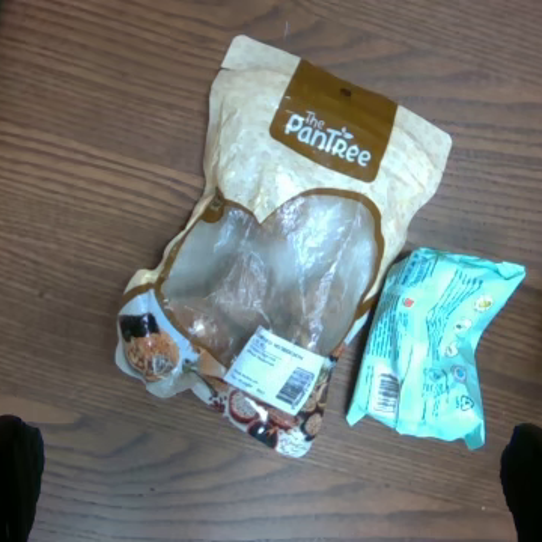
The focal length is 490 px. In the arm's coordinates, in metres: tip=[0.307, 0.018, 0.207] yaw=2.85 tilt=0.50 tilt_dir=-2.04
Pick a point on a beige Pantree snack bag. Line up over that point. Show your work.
Beige Pantree snack bag: at (241, 316)
Going straight down, the gripper lands at: (235, 343)
Error right in the image: about 0.004 m
Error up in the image: about 0.015 m
Image right, in the arm's axes = (cos(yaw), sin(yaw)) = (cos(2.85), sin(2.85)) = (-0.958, 0.287)
Image up, in the arm's axes = (-sin(yaw), cos(yaw)) = (-0.287, -0.958)
Move = error right * image right + error up * image up = 0.004 * (-0.958, 0.287) + 0.015 * (-0.287, -0.958) = (-0.008, -0.013) m
Target = tip + move = (0.307, 0.018) + (-0.008, -0.013) = (0.299, 0.005) m
Length of the move = sqrt((-0.008)^2 + (-0.013)^2) = 0.015 m
Lined up to begin with (within 0.02 m)? 0.015 < 0.02, so yes
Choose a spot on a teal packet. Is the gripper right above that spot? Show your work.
Teal packet: at (449, 291)
Going straight down, the gripper lands at: (235, 343)
Error right in the image: about 0.125 m
Error up in the image: about 0.030 m
Image right, in the arm's axes = (cos(yaw), sin(yaw)) = (cos(2.85), sin(2.85)) = (-0.958, 0.287)
Image up, in the arm's axes = (-sin(yaw), cos(yaw)) = (-0.287, -0.958)
Move = error right * image right + error up * image up = 0.125 * (-0.958, 0.287) + 0.030 * (-0.287, -0.958) = (-0.128, 0.007) m
Target = tip + move = (0.307, 0.018) + (-0.128, 0.007) = (0.179, 0.025) m
Length of the move = sqrt((-0.128)^2 + 0.007^2) = 0.128 m
Lined up (within 0.02 m)? 0.128 >= 0.02, so no
